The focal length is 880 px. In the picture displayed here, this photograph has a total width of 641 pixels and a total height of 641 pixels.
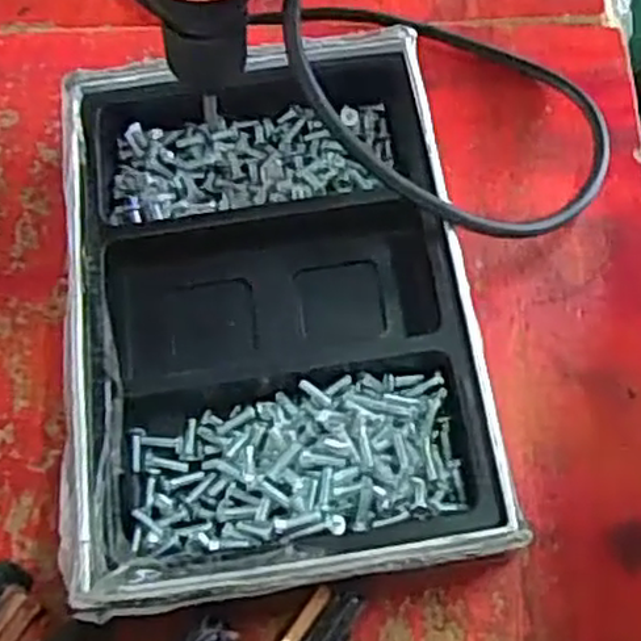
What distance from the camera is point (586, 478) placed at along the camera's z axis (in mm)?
344

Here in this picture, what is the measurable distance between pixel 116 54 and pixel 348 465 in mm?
247

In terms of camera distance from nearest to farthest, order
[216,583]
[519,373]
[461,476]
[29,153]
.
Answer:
1. [216,583]
2. [461,476]
3. [519,373]
4. [29,153]

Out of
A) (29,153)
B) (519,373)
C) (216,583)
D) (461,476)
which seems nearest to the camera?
(216,583)

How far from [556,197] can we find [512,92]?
0.06m

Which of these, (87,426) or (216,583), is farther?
(87,426)

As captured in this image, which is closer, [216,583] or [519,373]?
[216,583]

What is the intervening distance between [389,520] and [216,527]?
2.52 inches

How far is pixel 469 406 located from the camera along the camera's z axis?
1.047 feet

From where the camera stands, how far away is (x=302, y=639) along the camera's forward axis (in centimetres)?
30.7

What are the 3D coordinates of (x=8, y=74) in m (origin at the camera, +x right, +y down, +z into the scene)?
(-0.153, -0.121, 0.438)

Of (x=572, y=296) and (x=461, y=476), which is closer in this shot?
(x=461, y=476)

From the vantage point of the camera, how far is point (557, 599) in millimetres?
327

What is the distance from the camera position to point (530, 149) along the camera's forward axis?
0.41 metres

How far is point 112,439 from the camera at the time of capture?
328mm

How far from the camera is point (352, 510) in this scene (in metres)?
0.32

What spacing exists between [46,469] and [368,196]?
170 millimetres

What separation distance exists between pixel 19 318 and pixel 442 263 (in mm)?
183

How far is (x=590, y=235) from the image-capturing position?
0.39 metres

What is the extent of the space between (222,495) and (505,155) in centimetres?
20.2

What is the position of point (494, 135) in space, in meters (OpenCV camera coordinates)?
(0.083, -0.088, 0.414)

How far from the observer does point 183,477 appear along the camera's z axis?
342mm

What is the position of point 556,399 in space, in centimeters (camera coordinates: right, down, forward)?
(9.6, 3.2, 35.8)
